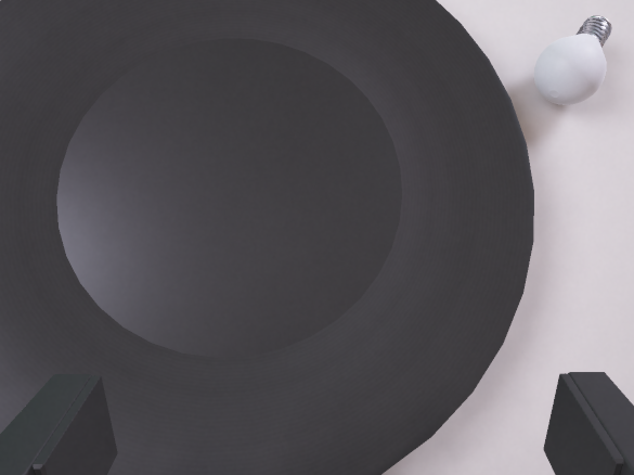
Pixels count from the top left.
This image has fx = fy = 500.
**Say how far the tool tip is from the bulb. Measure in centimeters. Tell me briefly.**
The bulb sits 18.9 cm from the gripper's fingertips.

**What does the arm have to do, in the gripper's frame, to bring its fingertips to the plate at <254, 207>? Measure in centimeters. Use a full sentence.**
The hand-frame displacement from the fingertips to the plate is 3.4 cm to the left, 0.1 cm up and 11.8 cm forward.

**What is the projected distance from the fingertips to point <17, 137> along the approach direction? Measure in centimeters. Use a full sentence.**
To be level with point <17, 137>, the gripper must still advance 12.5 cm.

